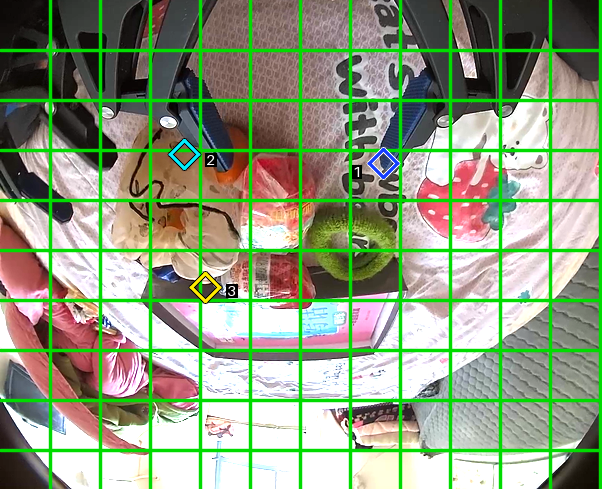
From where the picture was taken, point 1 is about 111 mm away.
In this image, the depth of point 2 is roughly 112 mm.
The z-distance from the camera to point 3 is 223 mm.
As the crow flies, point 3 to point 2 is 156 mm.
